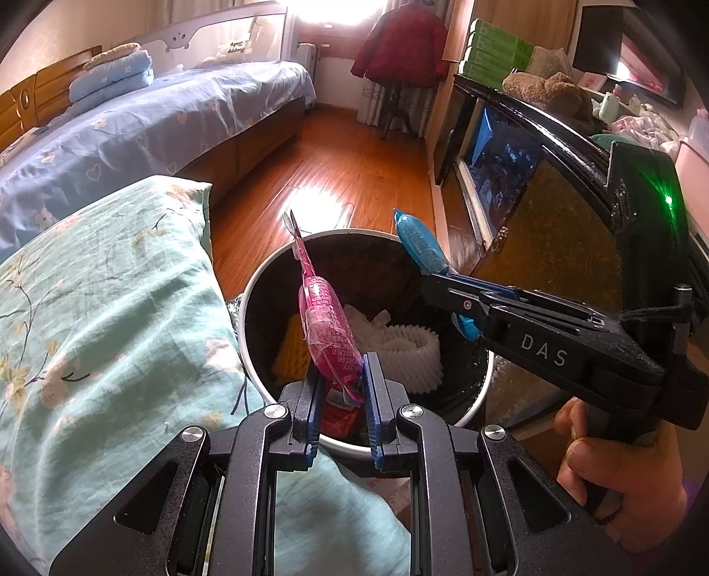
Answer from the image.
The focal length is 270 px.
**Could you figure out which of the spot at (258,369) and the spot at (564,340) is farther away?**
spot at (258,369)

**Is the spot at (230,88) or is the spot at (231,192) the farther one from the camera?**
spot at (231,192)

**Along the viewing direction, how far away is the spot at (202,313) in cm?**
16.3

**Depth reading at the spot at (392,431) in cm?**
7.3

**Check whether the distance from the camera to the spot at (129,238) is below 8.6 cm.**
No

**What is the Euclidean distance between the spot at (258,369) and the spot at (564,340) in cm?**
17.1

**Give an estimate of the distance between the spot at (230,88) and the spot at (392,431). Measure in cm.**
105.5

